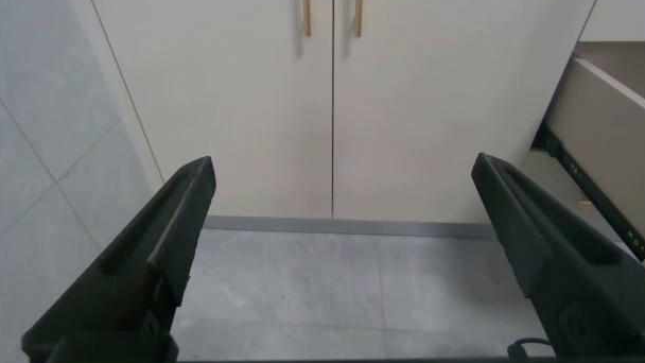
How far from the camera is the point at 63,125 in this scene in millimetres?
590

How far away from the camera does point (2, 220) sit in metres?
0.49

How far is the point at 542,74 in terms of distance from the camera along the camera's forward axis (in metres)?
0.64

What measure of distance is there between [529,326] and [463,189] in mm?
363

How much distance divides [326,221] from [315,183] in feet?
0.55

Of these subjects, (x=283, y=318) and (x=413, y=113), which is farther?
(x=283, y=318)

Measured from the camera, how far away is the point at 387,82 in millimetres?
664

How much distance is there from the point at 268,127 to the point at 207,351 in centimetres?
53.5

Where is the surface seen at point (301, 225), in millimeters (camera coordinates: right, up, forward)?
(-59, -124, 990)

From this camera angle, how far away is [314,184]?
0.84 metres

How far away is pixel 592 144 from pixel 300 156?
54.3cm

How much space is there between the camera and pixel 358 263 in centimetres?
94.7

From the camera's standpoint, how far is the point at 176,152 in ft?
2.59

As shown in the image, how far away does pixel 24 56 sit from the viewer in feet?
1.69

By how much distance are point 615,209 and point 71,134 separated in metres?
0.91

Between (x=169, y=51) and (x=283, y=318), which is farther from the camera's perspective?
(x=283, y=318)

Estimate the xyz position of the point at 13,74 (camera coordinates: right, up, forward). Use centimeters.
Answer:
(-45.0, 15.5, 49.9)

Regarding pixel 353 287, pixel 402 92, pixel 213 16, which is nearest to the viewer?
pixel 213 16

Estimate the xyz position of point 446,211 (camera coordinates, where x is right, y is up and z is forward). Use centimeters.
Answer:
(30.9, -7.5, 87.3)

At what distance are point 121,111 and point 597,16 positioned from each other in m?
0.90

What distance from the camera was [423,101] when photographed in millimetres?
686

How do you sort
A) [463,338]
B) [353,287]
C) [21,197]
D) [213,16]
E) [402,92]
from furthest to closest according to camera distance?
1. [353,287]
2. [463,338]
3. [402,92]
4. [213,16]
5. [21,197]

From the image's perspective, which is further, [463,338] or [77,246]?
[463,338]
